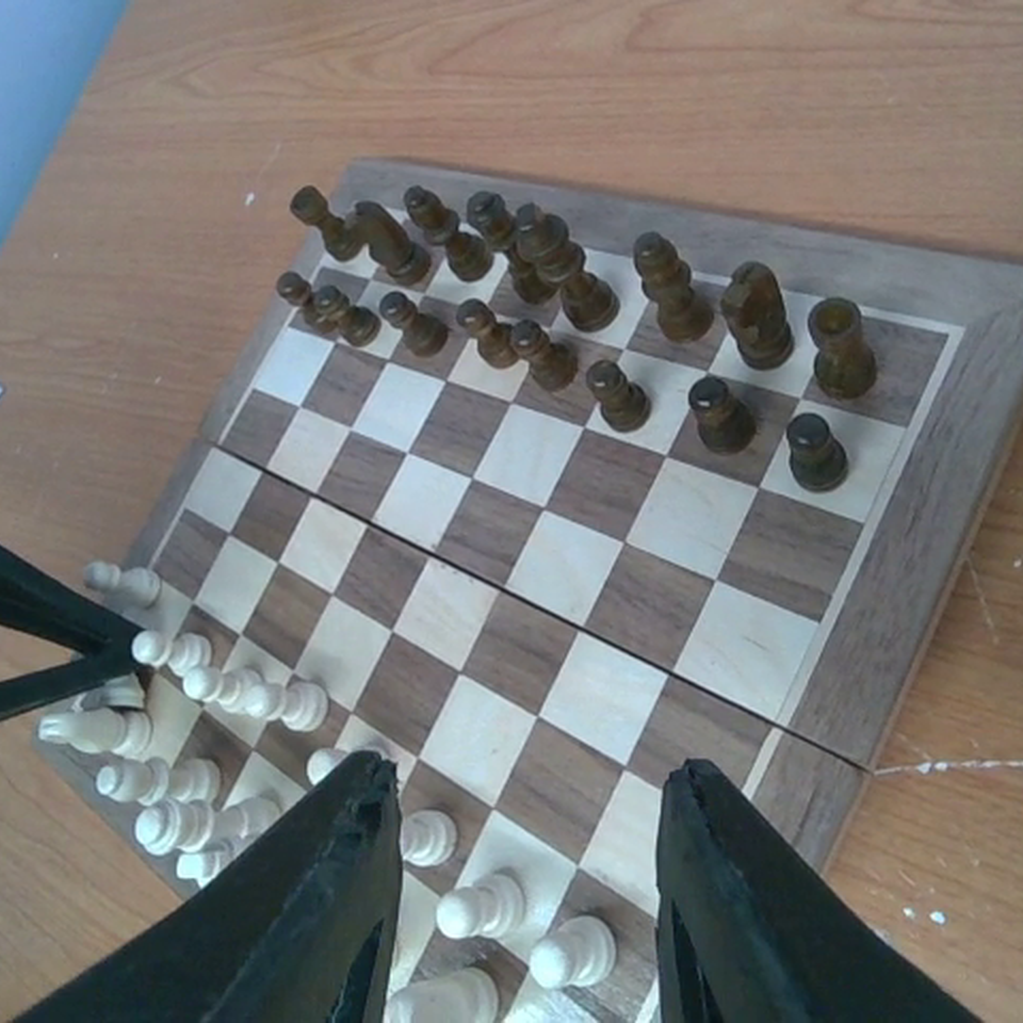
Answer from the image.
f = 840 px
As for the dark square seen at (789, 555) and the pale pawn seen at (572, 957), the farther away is the dark square.
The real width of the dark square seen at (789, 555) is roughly 3 centimeters.
